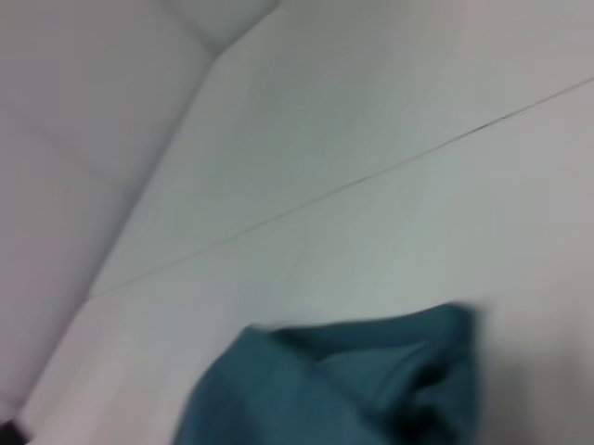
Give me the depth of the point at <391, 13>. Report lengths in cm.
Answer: 65.8
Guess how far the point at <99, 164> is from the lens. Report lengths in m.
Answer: 1.022
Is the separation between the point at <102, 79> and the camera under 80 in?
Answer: Yes.
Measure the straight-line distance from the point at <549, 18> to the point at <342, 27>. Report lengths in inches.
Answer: 14.5
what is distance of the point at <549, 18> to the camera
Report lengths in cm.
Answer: 42.7
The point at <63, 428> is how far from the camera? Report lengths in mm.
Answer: 670
